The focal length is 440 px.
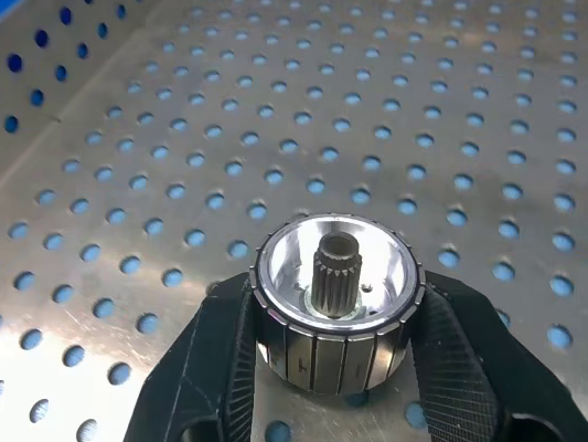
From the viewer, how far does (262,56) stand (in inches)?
8.32

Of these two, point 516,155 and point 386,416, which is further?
point 516,155

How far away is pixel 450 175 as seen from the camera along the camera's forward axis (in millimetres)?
163

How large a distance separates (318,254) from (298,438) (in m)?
0.05

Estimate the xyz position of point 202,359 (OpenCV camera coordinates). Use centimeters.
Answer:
(-1.4, 2.2, 6.7)

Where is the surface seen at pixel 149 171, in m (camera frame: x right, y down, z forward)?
(-0.056, -0.019, 0.169)

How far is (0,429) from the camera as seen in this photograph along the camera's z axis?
0.368ft

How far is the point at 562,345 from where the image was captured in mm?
125

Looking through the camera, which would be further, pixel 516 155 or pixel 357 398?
pixel 516 155

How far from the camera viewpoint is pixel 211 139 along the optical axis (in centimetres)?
17.9

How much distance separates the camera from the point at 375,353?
86 mm

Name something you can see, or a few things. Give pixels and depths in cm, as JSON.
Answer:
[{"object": "metal roller", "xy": [337, 302], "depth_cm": 9.0}]

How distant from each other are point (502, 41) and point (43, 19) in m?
0.20

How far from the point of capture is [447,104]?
0.19 m

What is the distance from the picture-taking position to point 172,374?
6.5cm

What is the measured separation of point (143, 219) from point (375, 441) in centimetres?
10.4

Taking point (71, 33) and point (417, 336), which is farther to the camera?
point (71, 33)

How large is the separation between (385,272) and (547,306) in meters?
0.07
